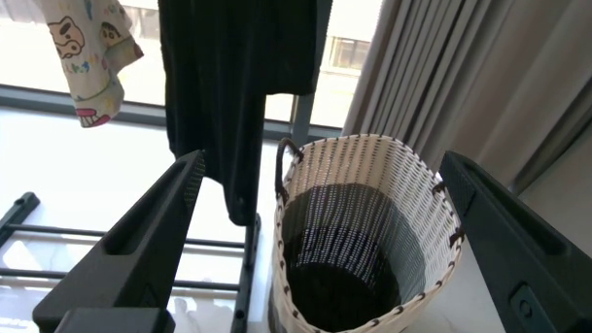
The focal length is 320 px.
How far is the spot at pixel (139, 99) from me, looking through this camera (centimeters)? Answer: 143.2 cm
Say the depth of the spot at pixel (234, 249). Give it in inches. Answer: 42.0 in
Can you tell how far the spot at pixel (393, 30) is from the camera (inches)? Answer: 43.9 in
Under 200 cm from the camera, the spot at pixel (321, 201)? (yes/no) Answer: Yes
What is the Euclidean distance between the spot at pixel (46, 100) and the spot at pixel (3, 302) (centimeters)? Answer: 92.0 cm
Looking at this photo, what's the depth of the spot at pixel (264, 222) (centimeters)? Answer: 115.4 cm
